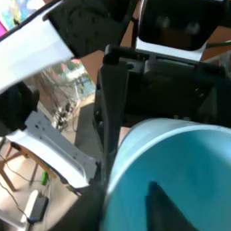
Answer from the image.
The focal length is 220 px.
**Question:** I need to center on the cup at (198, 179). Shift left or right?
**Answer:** Looks like right.

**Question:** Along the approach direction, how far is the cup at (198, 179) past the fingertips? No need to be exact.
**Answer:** 3 cm.

